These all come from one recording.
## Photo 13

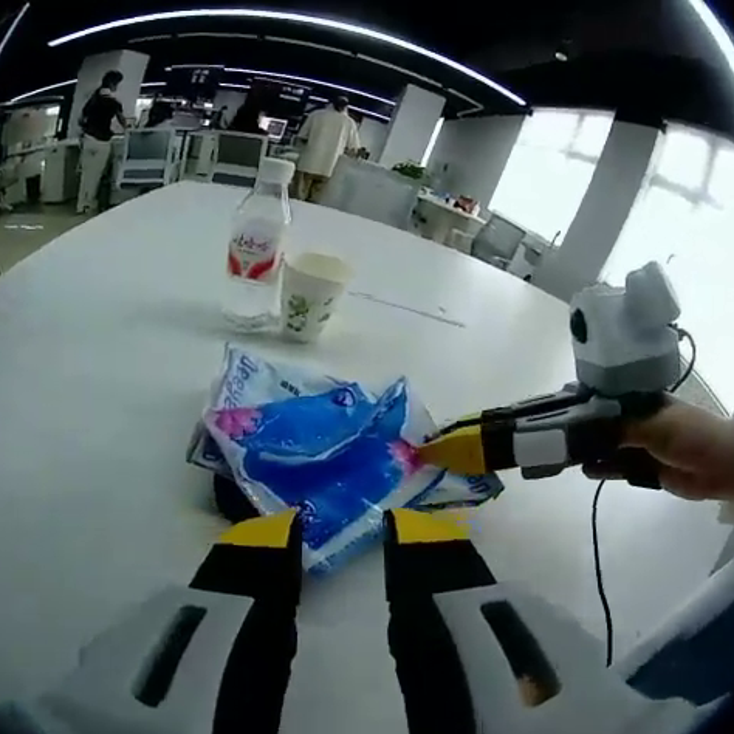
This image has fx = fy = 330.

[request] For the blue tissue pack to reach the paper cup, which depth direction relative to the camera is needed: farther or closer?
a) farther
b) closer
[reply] a)
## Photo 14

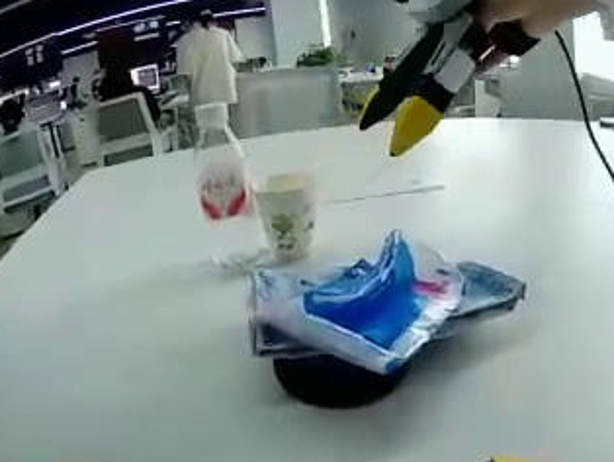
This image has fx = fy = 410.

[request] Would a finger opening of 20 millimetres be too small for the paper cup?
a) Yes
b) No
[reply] a)
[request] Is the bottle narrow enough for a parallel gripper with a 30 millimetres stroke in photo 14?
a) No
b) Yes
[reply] a)
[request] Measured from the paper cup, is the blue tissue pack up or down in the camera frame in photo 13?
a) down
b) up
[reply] a)
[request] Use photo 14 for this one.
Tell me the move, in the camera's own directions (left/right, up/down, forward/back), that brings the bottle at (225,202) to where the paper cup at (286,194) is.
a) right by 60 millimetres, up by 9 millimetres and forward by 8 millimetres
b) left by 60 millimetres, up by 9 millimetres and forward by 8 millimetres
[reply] a)
